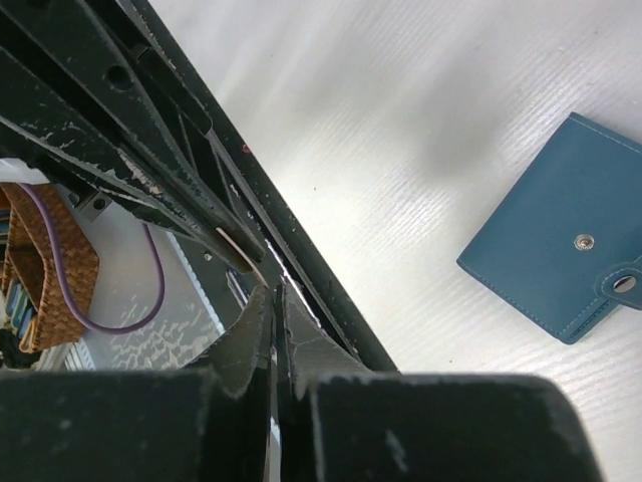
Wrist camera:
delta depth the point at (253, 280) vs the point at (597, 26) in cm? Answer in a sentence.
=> The front-to-back separation from the point at (597, 26) back to the point at (253, 280) is 17.8 cm.
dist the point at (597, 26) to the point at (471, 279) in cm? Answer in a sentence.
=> The distance of the point at (597, 26) from the point at (471, 279) is about 15.5 cm.
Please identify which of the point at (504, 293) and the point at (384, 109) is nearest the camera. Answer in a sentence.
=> Of the point at (504, 293) and the point at (384, 109), the camera is closer to the point at (504, 293).
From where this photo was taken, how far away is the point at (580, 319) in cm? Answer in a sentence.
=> In this image, the depth of the point at (580, 319) is roughly 25.0 cm.
